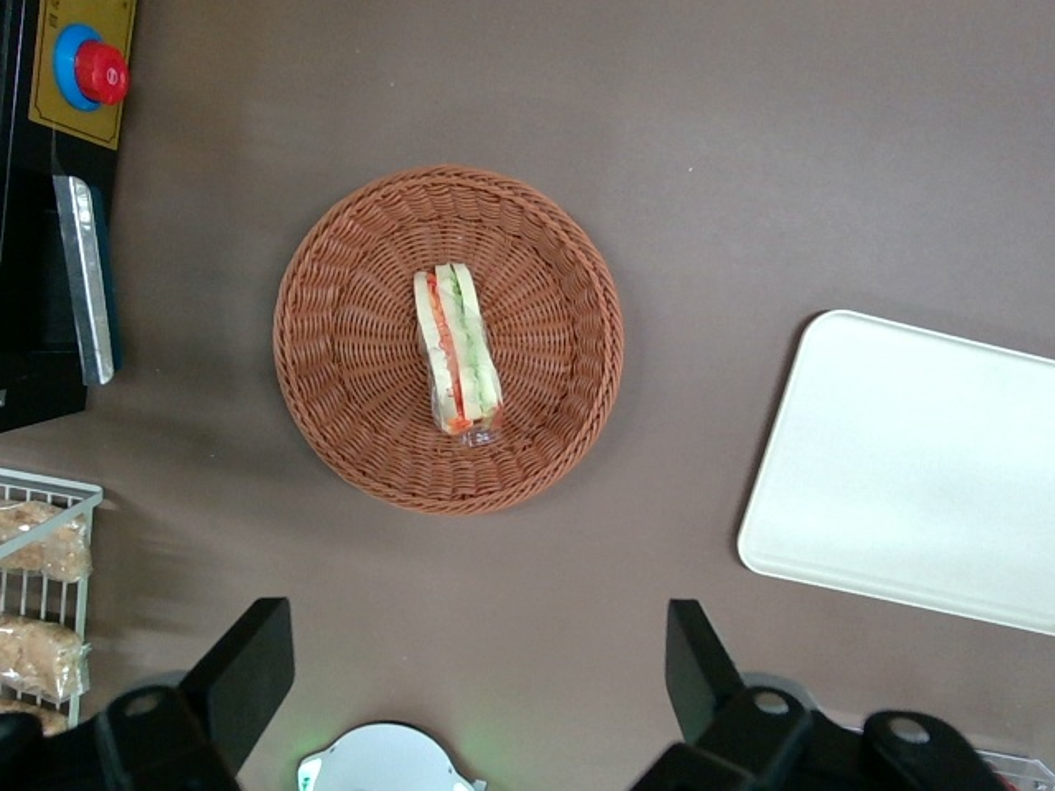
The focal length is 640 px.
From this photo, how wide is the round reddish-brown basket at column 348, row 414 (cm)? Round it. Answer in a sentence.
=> In reality, the round reddish-brown basket at column 348, row 414 is 29 cm wide.
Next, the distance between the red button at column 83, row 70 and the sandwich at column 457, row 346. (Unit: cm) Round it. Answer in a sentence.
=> The real-world distance between the red button at column 83, row 70 and the sandwich at column 457, row 346 is approximately 34 cm.
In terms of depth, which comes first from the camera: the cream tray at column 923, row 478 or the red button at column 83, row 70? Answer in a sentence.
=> When the cream tray at column 923, row 478 and the red button at column 83, row 70 are compared by distance to the camera, the closer is the red button.
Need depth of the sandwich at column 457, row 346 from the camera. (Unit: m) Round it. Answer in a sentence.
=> The estimated depth of the sandwich at column 457, row 346 from the camera is 0.50 m.
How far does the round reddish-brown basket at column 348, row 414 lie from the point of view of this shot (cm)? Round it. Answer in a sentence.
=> The round reddish-brown basket at column 348, row 414 lies at roughly 58 cm from the camera.
